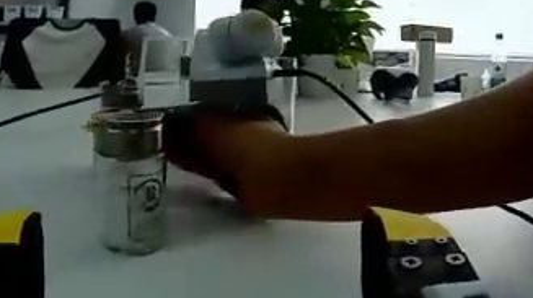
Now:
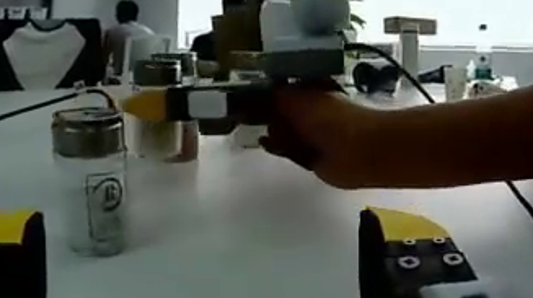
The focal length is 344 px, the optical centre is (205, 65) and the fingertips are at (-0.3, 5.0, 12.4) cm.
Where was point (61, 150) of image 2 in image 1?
[101, 150]
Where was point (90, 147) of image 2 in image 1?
[131, 148]
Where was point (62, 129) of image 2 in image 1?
[104, 130]
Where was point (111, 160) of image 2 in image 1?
[152, 161]
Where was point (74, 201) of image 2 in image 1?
[113, 200]
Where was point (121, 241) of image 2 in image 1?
[157, 242]
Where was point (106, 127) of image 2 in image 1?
[148, 129]
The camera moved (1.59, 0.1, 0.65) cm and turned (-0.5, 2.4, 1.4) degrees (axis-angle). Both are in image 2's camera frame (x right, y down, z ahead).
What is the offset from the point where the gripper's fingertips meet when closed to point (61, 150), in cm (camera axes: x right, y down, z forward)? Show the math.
In image 1: (101, 150)
Lens distortion: too large to triangulate
Depth by eye ≈ 17.7 cm
Right of the camera ≈ -8.1 cm
Down from the camera ≈ 4.8 cm
From the fingertips = (right, down, depth) − fingertips = (-8.1, 4.8, 17.7) − (-0.3, 5.0, 12.4) = (-7.8, -0.2, 5.3) cm
Would the fingertips close on that exact spot? no
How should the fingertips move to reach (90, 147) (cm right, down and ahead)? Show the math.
In image 1: (131, 148)
Lens distortion: too large to triangulate
Depth by eye ≈ 17.8 cm
Right of the camera ≈ -6.4 cm
Down from the camera ≈ 4.5 cm
From the fingertips = (right, down, depth) − fingertips = (-6.4, 4.5, 17.8) − (-0.3, 5.0, 12.4) = (-6.1, -0.5, 5.4) cm
Would the fingertips close on that exact spot? no
